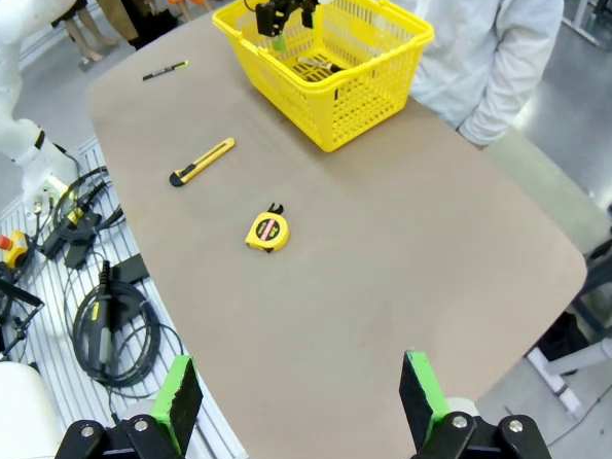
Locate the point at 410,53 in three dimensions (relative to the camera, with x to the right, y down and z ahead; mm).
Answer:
(169, -285, 544)

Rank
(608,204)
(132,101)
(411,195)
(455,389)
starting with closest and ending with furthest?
1. (455,389)
2. (411,195)
3. (132,101)
4. (608,204)

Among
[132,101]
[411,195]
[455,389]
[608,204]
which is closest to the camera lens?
[455,389]

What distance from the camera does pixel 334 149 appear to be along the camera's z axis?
672mm

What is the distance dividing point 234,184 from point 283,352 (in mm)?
336

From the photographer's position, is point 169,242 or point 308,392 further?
point 169,242

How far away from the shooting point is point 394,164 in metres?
0.621

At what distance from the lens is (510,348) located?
440mm

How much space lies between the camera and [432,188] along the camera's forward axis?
0.579m

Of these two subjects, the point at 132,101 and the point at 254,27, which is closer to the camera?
the point at 254,27

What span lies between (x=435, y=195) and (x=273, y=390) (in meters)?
0.390

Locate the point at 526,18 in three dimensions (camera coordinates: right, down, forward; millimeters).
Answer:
(394, -382, 514)

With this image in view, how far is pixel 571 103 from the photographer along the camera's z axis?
5.347 feet

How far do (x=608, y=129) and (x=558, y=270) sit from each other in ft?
5.729

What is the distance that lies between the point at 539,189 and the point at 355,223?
1335 mm

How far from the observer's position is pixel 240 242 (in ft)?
2.109

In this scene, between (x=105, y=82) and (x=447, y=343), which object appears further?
(x=105, y=82)

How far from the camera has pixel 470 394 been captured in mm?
429

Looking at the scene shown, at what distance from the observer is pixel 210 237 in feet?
2.192

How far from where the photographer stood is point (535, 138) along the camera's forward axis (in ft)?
5.271

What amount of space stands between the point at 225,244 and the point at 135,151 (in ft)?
1.338

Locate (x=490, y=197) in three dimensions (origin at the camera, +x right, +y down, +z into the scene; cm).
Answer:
(29.0, -5.3, 54.2)

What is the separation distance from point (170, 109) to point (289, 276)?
22.98 inches
